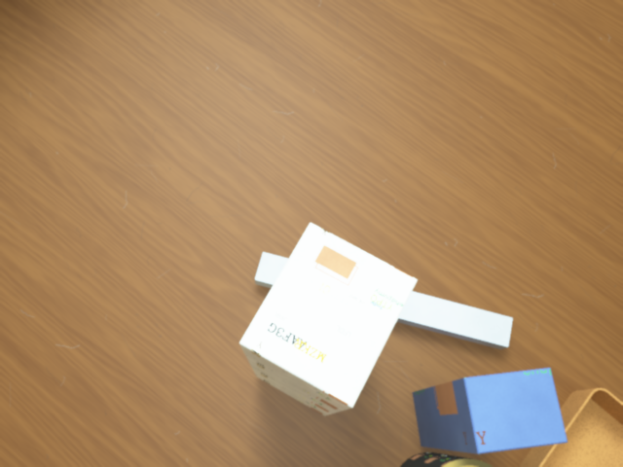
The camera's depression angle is 72°.
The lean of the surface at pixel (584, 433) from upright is 90°.
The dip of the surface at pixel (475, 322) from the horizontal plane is 0°.
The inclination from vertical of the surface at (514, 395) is 90°.
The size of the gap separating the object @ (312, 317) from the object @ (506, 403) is 58 millimetres.
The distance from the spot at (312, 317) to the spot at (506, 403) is 144 millimetres.
